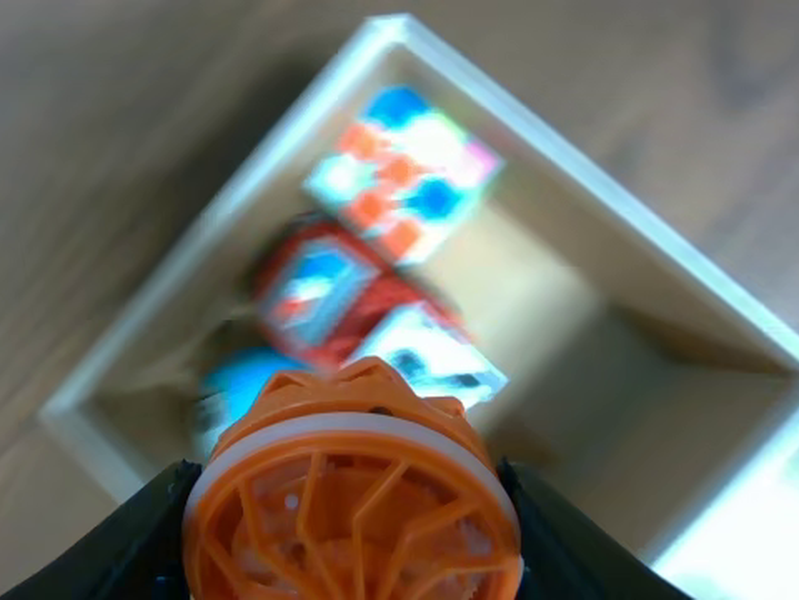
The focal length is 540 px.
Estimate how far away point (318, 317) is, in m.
0.222
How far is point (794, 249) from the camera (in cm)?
25.7
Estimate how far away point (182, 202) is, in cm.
29.8
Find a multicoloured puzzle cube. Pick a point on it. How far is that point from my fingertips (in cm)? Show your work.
Where the fingertips would meet: at (336, 492), depth ≈ 9.5 cm
Multicoloured puzzle cube: at (401, 180), depth ≈ 22.2 cm
Ahead = object depth - fingertip depth = 22.2 - 9.5 = 12.7 cm
Right of the fingertips ≈ 2.5 cm
Down from the fingertips ≈ -8.3 cm
Distance = √(ahead² + right² + down²) = √(12.7² + 2.5² + (-8.3)²) = 15.4 cm
